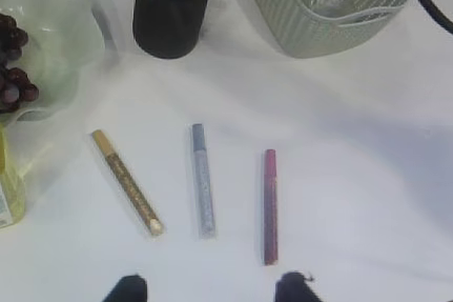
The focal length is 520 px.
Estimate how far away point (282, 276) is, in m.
0.526
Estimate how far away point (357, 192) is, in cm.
58.3
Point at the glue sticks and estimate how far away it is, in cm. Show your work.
Position in the image: (202, 193)
Edges: (196, 124), (208, 236)
Apparent size = √((208 - 196)² + (236 - 124)²) = 113 px
True size ≈ 12.7 cm
Depth = focal length · true size / apparent size = 520 · 12.7 / 113 = 58.4 cm
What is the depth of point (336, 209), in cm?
56.9
